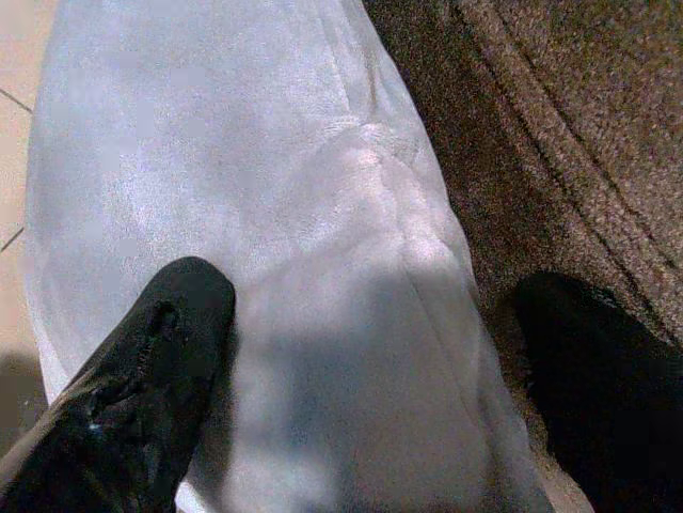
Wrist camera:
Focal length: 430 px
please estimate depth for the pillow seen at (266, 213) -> 10 cm
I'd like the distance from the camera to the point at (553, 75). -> 10 cm
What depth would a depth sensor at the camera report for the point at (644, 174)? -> 9 cm
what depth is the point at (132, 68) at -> 12 cm
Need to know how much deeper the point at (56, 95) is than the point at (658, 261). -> 5 cm
